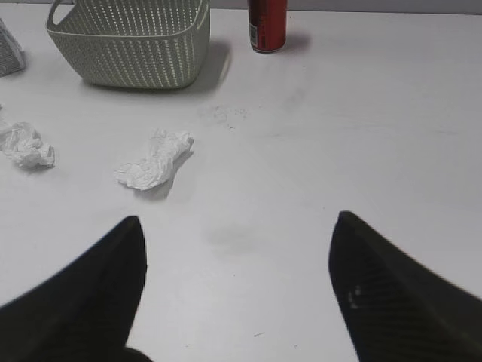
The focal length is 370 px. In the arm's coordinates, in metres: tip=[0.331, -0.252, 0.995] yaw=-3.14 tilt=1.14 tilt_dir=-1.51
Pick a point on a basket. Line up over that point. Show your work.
Basket: pixel (132, 45)
Spot straight below the gripper: below the picture
Gap right in the picture ≈ -0.138 m
Gap up in the picture ≈ 0.346 m
Picture right, in the arm's axes = (cos(yaw), sin(yaw)) = (cos(-3.14), sin(-3.14)) = (-1.000, -0.002)
Picture up, in the arm's axes = (-sin(yaw), cos(yaw)) = (0.002, -1.000)
Move = gap right × picture right + gap up × picture up = -0.138 × (-1.000, -0.002) + 0.346 × (0.002, -1.000) = (0.139, -0.346) m
Target = tip + move = (0.331, -0.252) + (0.139, -0.346) = (0.470, -0.598) m
Length of the move = √(0.139² + (-0.346)²) = 0.373 m
Already lined up (within 0.02 m)? 0.373 ≥ 0.02, so no
